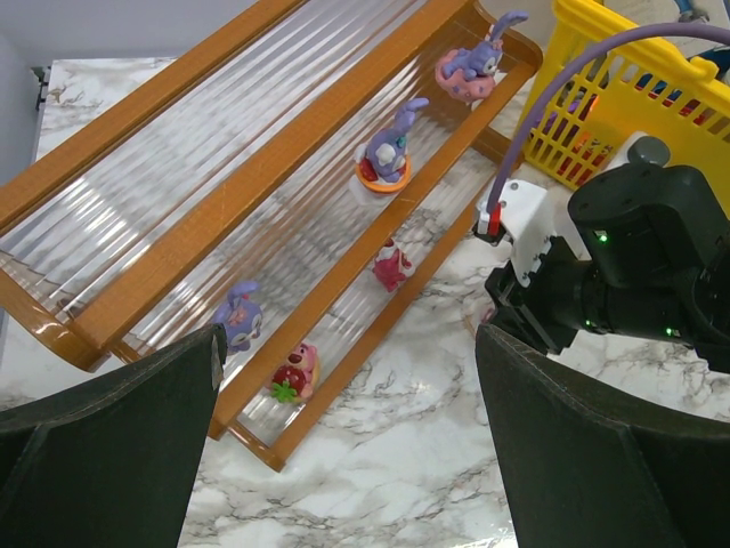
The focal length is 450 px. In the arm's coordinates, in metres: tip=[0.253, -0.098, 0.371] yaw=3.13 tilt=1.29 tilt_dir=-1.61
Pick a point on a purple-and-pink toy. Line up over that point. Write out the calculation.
Purple-and-pink toy: at (240, 314)
Spot straight below the gripper: (330, 432)
Error right in the picture ≈ -0.066 m
Error up in the picture ≈ 0.056 m
Picture right, in the arm's axes = (cos(yaw), sin(yaw)) = (cos(3.13), sin(3.13)) = (-1.000, 0.012)
Picture up, in the arm's axes = (-sin(yaw), cos(yaw)) = (-0.012, -1.000)
Move = error right * picture right + error up * picture up = -0.066 * (-1.000, 0.012) + 0.056 * (-0.012, -1.000) = (0.065, -0.057) m
Goal = tip + move = (0.253, -0.098) + (0.065, -0.057) = (0.318, -0.155) m
Length of the move = sqrt(0.065^2 + (-0.057)^2) = 0.086 m
Lined up already (within 0.02 m)? 0.086 >= 0.02, so no
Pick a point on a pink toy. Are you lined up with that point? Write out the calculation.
Pink toy: at (394, 268)
Spot straight below the gripper: (330, 432)
Error right in the picture ≈ 0.062 m
Error up in the picture ≈ 0.164 m
Picture right, in the arm's axes = (cos(yaw), sin(yaw)) = (cos(3.13), sin(3.13)) = (-1.000, 0.012)
Picture up, in the arm's axes = (-sin(yaw), cos(yaw)) = (-0.012, -1.000)
Move = error right * picture right + error up * picture up = 0.062 * (-1.000, 0.012) + 0.164 * (-0.012, -1.000) = (-0.064, -0.163) m
Goal = tip + move = (0.253, -0.098) + (-0.064, -0.163) = (0.189, -0.261) m
Length of the move = sqrt((-0.064)^2 + (-0.163)^2) = 0.175 m
Lined up (within 0.02 m)? 0.175 >= 0.02, so no
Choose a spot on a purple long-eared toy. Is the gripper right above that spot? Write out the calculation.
Purple long-eared toy: at (386, 147)
Spot straight below the gripper: (330, 432)
Error right in the picture ≈ 0.032 m
Error up in the picture ≈ 0.184 m
Picture right, in the arm's axes = (cos(yaw), sin(yaw)) = (cos(3.13), sin(3.13)) = (-1.000, 0.012)
Picture up, in the arm's axes = (-sin(yaw), cos(yaw)) = (-0.012, -1.000)
Move = error right * picture right + error up * picture up = 0.032 * (-1.000, 0.012) + 0.184 * (-0.012, -1.000) = (-0.034, -0.184) m
Goal = tip + move = (0.253, -0.098) + (-0.034, -0.184) = (0.219, -0.282) m
Length of the move = sqrt((-0.034)^2 + (-0.184)^2) = 0.187 m
Lined up (within 0.02 m)? 0.187 >= 0.02, so no
